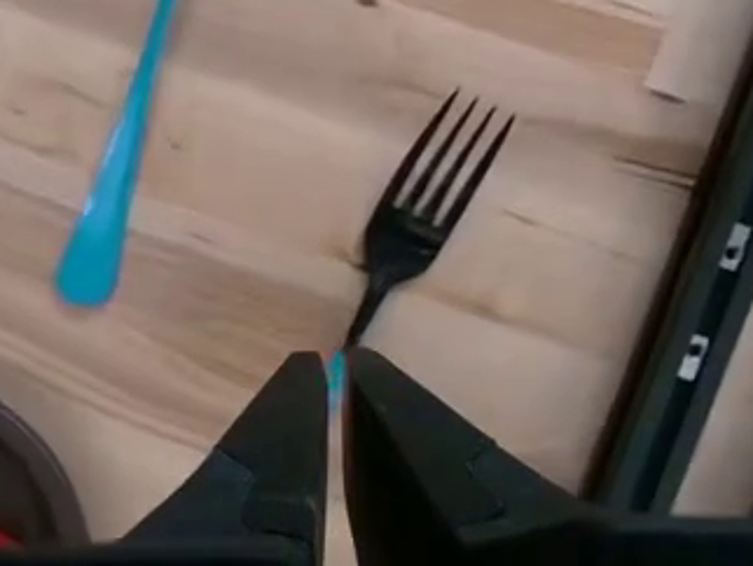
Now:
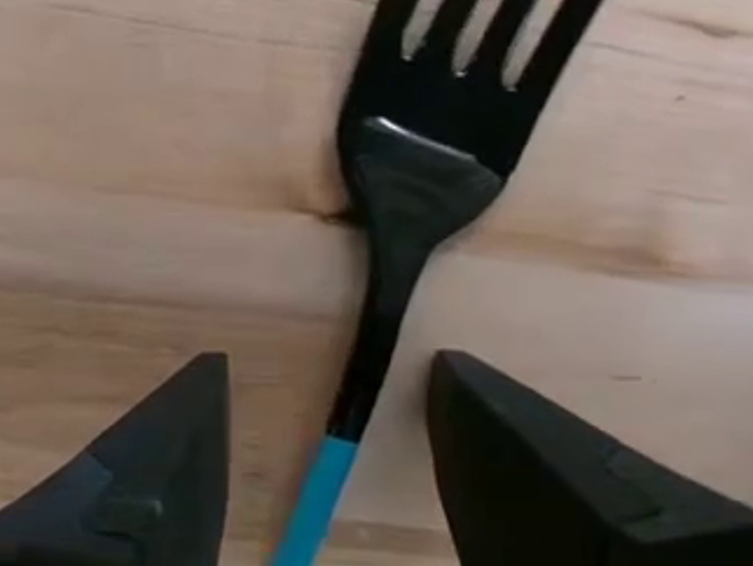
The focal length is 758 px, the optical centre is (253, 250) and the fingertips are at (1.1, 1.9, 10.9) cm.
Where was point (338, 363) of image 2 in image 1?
[346, 327]
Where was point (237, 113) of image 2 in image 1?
[327, 217]
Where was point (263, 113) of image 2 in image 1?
[337, 219]
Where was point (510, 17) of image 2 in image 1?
[437, 199]
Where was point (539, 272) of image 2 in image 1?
[439, 306]
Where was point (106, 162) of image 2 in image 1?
[272, 226]
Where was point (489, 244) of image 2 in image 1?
[419, 289]
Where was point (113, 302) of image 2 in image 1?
[261, 284]
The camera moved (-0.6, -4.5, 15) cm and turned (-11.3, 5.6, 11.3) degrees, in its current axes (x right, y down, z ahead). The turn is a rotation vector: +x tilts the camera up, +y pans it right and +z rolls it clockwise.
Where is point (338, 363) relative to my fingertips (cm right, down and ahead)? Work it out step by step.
Same point in image 1: (346, 327)
Lens distortion: small
Without the rotation = (346, 327) rotated by (11.3, -5.6, -11.3) degrees = (270, 166)
Parallax in y = 166 - 363 = -197 px
Pixels from centre = 166 - 250 = -84 px
Depth = (focal length · move down - pixels from centre · move ahead) / parallax = (758 · (-4.5) - (-84) · 15) / (-197) = (-3411 - (-1260)) / (-197) = -2151 / (-197) = 10.9 cm
Right of the camera = (x - centre x) · depth / focal length = (338 - 253) · 10.9 / 758 = 1.2 cm
Down from the camera = (y - centre y) · depth / focal length = (363 - 250) · 10.9 / 758 = 1.6 cm
From the fingertips = (right, down, depth) - fingertips = (1.2, 1.6, 10.9) - (1.1, 1.9, 10.9) = (0.1, -0.3, 0.0) cm
Would closing now pinch that exact spot? yes
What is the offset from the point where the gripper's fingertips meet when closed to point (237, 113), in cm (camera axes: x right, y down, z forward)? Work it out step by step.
Same point in image 1: (327, 217)
Lens distortion: small
Without the rotation = (327, 217) rotated by (11.3, -5.6, -11.3) degrees = (231, 58)
Parallax in y = 58 - 113 = -55 px
Pixels from centre = 58 - 250 = -192 px
Depth = (focal length · move down - pixels from centre · move ahead) / parallax = (758 · (-4.5) - (-192) · 15) / (-55) = (-3411 - (-2880)) / (-55) = -531 / (-55) = 9.7 cm
Right of the camera = (x - centre x) · depth / focal length = (237 - 253) · 9.7 / 758 = -0.2 cm
Down from the camera = (y - centre y) · depth / focal length = (113 - 250) · 9.7 / 758 = -1.8 cm
From the fingertips = (right, down, depth) - fingertips = (-0.2, -1.8, 9.7) - (1.1, 1.9, 10.9) = (-1.3, -3.7, -1.2) cm
Would closing now pinch that exact spot? no
